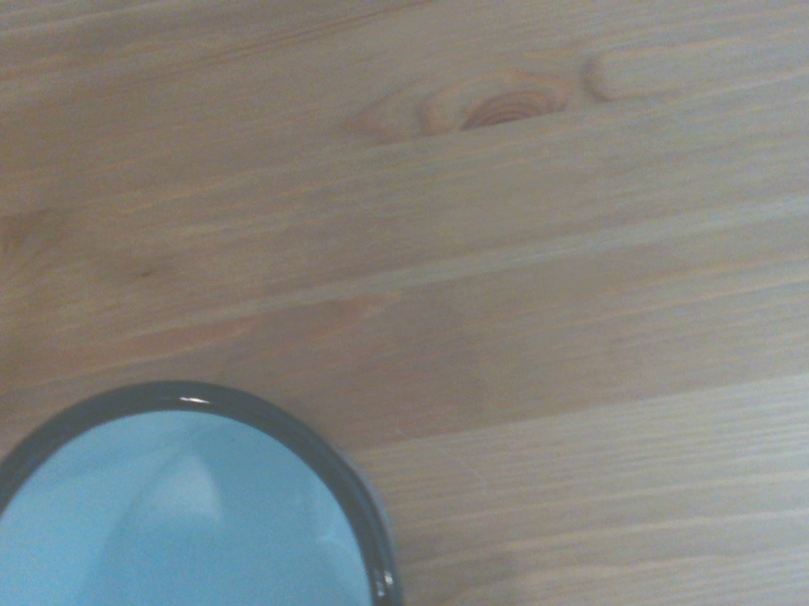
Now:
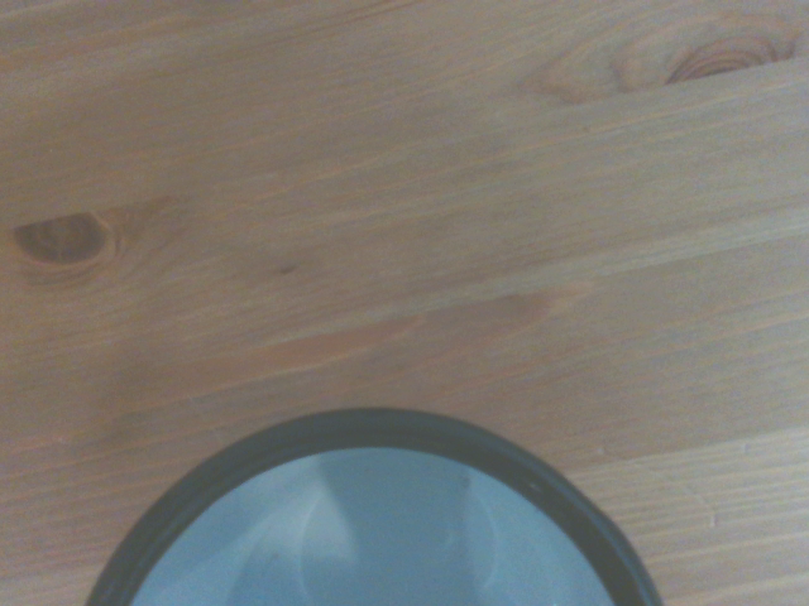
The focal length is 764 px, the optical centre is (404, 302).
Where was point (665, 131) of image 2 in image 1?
[461, 169]
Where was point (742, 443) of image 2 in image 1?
[510, 425]
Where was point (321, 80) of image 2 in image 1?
[176, 115]
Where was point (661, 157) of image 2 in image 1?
[457, 190]
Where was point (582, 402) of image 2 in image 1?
[384, 391]
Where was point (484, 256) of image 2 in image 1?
[310, 270]
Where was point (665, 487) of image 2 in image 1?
[447, 461]
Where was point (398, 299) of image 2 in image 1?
[236, 305]
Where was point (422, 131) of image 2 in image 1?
[262, 163]
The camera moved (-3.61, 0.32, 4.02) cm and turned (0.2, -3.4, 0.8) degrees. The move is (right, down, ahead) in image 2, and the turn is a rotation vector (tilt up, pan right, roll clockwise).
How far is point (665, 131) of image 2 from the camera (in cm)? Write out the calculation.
Same point in image 1: (461, 169)
Lens distortion: small
Without the rotation = (461, 169) rotated by (-0.2, 3.4, -0.8) degrees = (505, 170)
Shift in x = 505 - 665 = -160 px
Pixels from centre = 505 - 404 = 101 px
Depth = (focal length * move right - pixels from centre * move ahead) / shift = (764 * (-3.61) - 101 * 4.02) / (-160) = (-2758.04 - 406.02) / (-160) = -3164.06 / (-160) = 19.8 cm
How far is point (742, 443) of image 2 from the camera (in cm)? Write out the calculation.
Same point in image 1: (510, 425)
Lens distortion: small
Without the rotation = (510, 425) rotated by (-0.2, 3.4, -0.8) degrees = (558, 427)
Shift in x = 558 - 742 = -184 px
Pixels from centre = 558 - 404 = 154 px
Depth = (focal length * move right - pixels from centre * move ahead) / shift = (764 * (-3.61) - 154 * 4.02) / (-184) = (-2758.04 - 619.08) / (-184) = -3377.12 / (-184) = 18.4 cm
